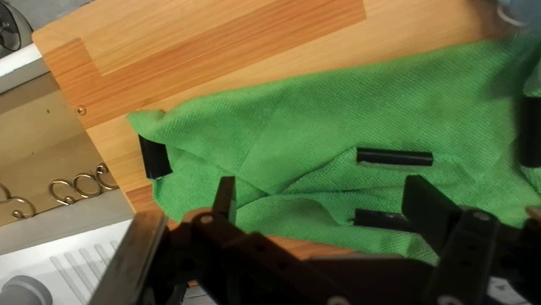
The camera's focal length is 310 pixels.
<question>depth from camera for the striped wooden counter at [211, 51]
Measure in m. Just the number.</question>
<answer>0.217</answer>
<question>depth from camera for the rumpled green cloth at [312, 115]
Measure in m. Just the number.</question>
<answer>0.214</answer>
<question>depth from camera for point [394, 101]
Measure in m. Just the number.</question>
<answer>0.200</answer>
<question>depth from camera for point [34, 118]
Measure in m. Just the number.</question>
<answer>0.360</answer>
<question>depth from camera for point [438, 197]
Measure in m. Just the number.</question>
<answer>0.132</answer>
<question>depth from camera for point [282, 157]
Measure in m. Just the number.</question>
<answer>0.228</answer>
